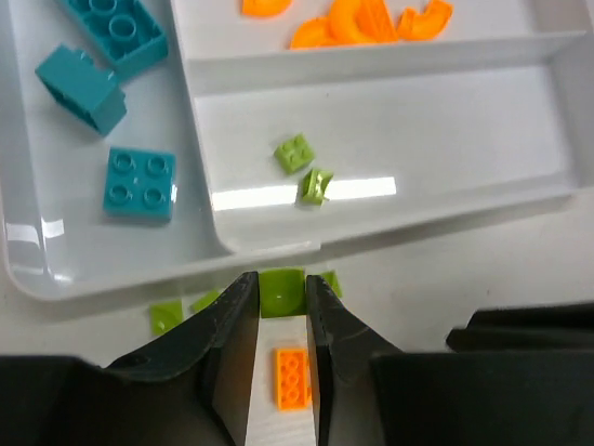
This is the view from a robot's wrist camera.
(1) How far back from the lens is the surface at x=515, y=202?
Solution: About 10.9 inches from the camera.
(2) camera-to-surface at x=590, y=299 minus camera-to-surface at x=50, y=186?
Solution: About 2.5 inches further away.
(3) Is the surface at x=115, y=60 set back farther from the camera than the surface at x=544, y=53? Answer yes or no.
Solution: no
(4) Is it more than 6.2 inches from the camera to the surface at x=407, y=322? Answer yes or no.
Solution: yes
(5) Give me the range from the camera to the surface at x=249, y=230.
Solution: 9.3 inches or so.
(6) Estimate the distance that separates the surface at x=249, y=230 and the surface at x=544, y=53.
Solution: About 9.5 inches.
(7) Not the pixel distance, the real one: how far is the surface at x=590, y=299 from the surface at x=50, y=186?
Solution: Around 13.5 inches, point to point.
